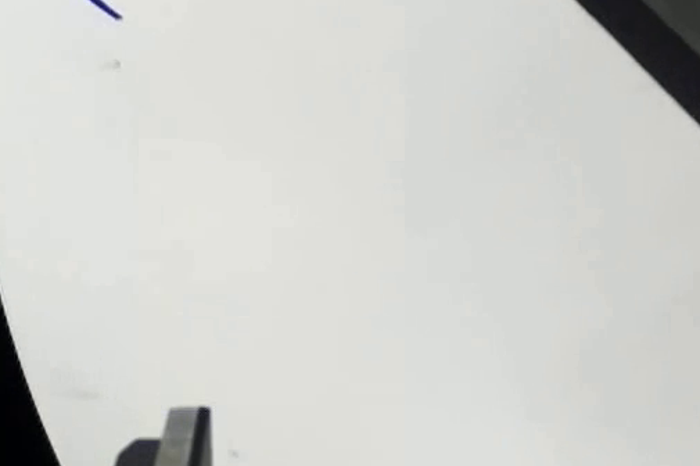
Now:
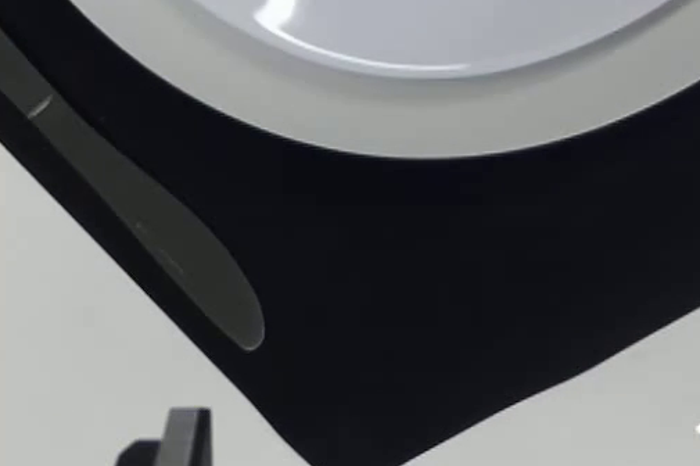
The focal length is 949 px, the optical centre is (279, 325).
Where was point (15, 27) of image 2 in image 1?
out of view
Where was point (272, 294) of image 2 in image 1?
out of view
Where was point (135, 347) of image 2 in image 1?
out of view
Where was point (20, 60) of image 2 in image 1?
out of view
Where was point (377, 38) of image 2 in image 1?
out of view
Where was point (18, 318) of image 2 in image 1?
[678, 288]
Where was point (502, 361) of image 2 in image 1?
out of view
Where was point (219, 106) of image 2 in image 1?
out of view
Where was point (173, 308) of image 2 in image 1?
out of view
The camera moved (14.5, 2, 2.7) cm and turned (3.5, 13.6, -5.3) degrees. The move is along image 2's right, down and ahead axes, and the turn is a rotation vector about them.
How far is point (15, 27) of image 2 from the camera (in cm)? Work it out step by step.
In image 1: out of view, so can't triangulate
Depth ≈ 26.9 cm
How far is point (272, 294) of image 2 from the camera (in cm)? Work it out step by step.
In image 1: out of view, so can't triangulate
Depth ≈ 30.9 cm
